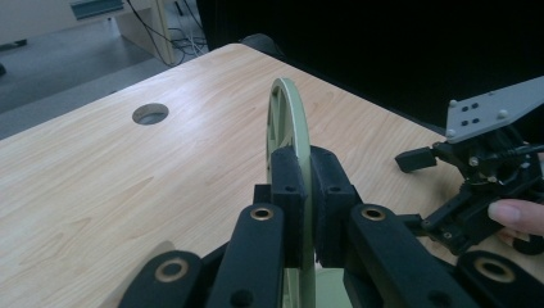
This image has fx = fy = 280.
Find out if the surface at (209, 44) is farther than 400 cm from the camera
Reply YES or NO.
NO
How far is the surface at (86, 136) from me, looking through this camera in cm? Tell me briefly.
Its depth is about 35.8 cm.
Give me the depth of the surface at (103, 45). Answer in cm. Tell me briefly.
It's about 172.4 cm away.
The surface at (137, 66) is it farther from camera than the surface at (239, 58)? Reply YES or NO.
YES
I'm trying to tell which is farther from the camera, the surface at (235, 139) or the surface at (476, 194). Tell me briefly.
The surface at (235, 139) is farther.
